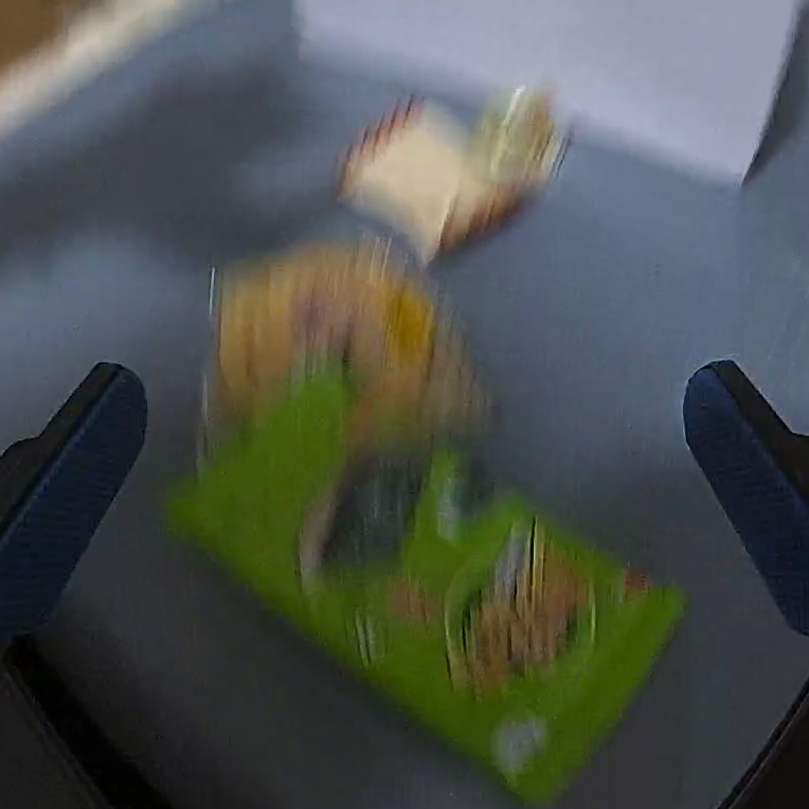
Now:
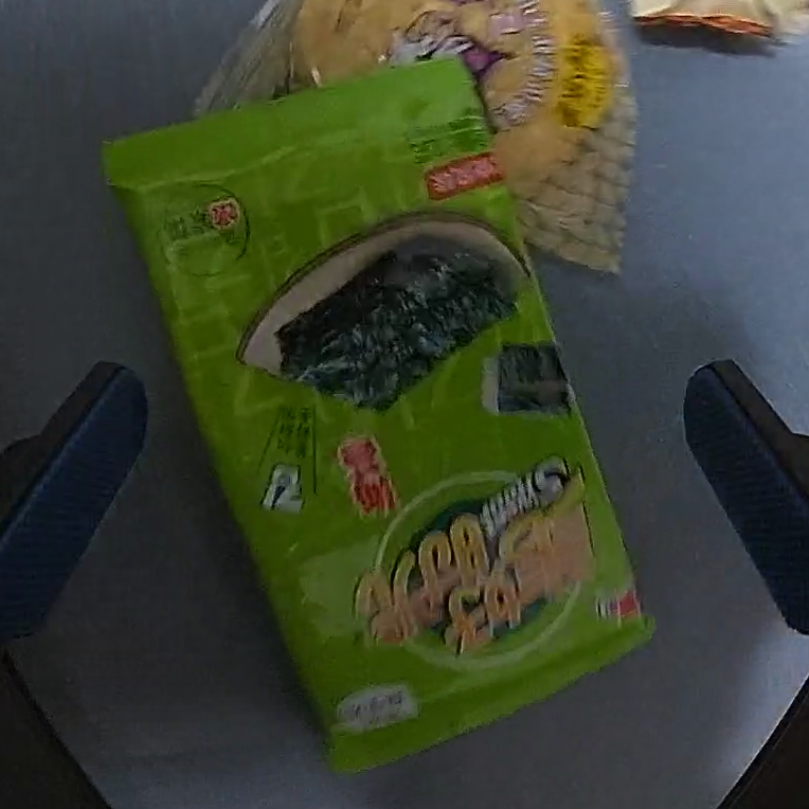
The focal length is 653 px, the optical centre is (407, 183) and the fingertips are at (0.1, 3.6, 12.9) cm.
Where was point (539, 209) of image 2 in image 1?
[425, 413]
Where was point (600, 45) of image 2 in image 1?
[408, 292]
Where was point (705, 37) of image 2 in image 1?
[483, 232]
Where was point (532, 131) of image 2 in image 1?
[394, 372]
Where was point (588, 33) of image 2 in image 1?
[394, 292]
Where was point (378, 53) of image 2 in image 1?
[283, 380]
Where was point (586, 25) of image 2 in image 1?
[391, 289]
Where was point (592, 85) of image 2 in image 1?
[415, 321]
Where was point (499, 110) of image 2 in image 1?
[368, 370]
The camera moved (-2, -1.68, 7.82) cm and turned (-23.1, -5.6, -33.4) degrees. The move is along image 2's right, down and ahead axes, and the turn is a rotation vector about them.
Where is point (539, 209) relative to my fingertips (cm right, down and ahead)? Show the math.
Same point in image 1: (425, 413)
Lens distortion: too large to triangulate
Depth by eye ≈ 14.1 cm
Right of the camera = (x - centre x) * depth / focal length = (539 - 407) * 14.1 / 653 = 2.9 cm
Down from the camera = (y - centre y) * depth / focal length = (209 - 183) * 14.1 / 653 = 0.6 cm
Offset = (right, down, depth) - fingertips = (2.9, 0.6, 14.1) - (0.1, 3.6, 12.9) = (2.8, -3.0, 1.2) cm
If I closed now, would that point be between the fingertips? no
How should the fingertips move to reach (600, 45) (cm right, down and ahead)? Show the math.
Same point in image 1: (408, 292)
Lens distortion: too large to triangulate
Depth by eye ≈ 15.2 cm
Right of the camera ≈ 4.7 cm
Down from the camera ≈ -3.4 cm
Offset = (right, down, depth) - fingertips = (4.7, -3.4, 15.2) - (0.1, 3.6, 12.9) = (4.6, -7.0, 2.3) cm
If I closed now, would that point be between the fingertips? no
